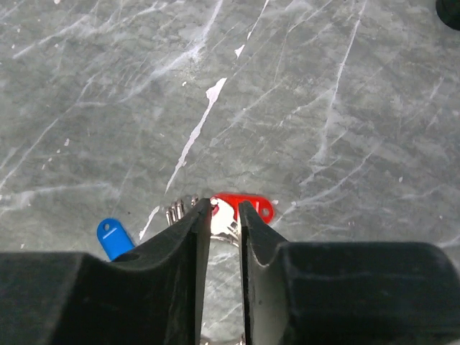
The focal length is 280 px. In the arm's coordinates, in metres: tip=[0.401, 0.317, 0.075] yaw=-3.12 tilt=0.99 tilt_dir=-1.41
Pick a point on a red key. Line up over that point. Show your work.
Red key: pixel (264, 208)
Where the gripper would land: (248, 200)
Error right in the image ≈ 0.012 m
Error up in the image ≈ -0.005 m
Image right, in the arm's axes = (cos(yaw), sin(yaw)) = (cos(-3.12), sin(-3.12)) = (-1.000, -0.022)
Image up, in the arm's axes = (-sin(yaw), cos(yaw)) = (0.022, -1.000)
Move = error right × image right + error up × image up = 0.012 × (-1.000, -0.022) + (-0.005) × (0.022, -1.000) = (-0.012, 0.005) m
Target = tip + move = (0.401, 0.317) + (-0.012, 0.005) = (0.389, 0.322) m
Length of the move = √((-0.012)² + 0.005²) = 0.013 m
Already lined up (within 0.02 m)? 0.013 < 0.02, so yes
